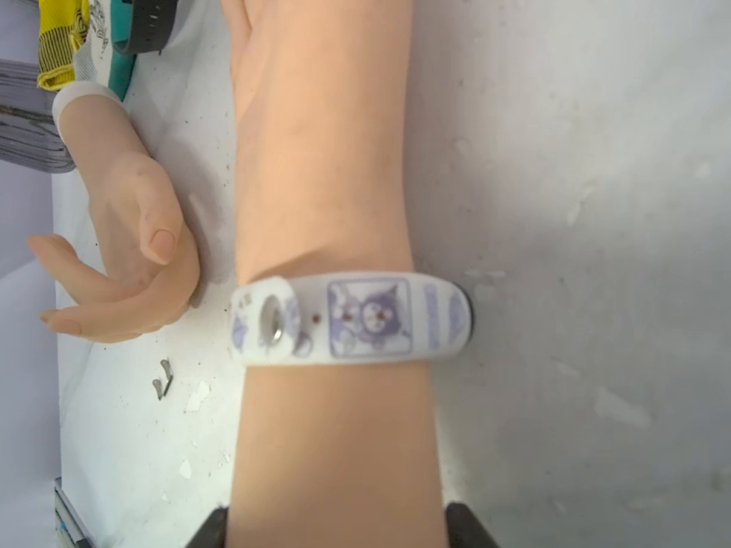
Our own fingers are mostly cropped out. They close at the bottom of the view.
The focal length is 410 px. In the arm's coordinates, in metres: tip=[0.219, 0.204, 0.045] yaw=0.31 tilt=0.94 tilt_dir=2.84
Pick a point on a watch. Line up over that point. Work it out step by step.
Watch: pixel (352, 319)
Where the gripper would land: (427, 485)
Error right in the picture ≈ 0.016 m (as if seen from straight overhead; perspective puts the point's pixel left of the landing spot)
Error up in the picture ≈ 0.046 m
Picture right, in the arm's axes = (cos(yaw), sin(yaw)) = (cos(0.31), sin(0.31)) = (0.952, 0.305)
Picture up, in the arm's axes = (-sin(yaw), cos(yaw)) = (-0.305, 0.952)
Move = error right × picture right + error up × picture up = 0.016 × (0.952, 0.305) + 0.046 × (-0.305, 0.952) = (0.001, 0.049) m
Goal = tip + move = (0.219, 0.204) + (0.001, 0.049) = (0.220, 0.253) m
Length of the move = √(0.001² + 0.049²) = 0.049 m
Lined up before moving (within 0.02 m)? 0.049 ≥ 0.02, so no
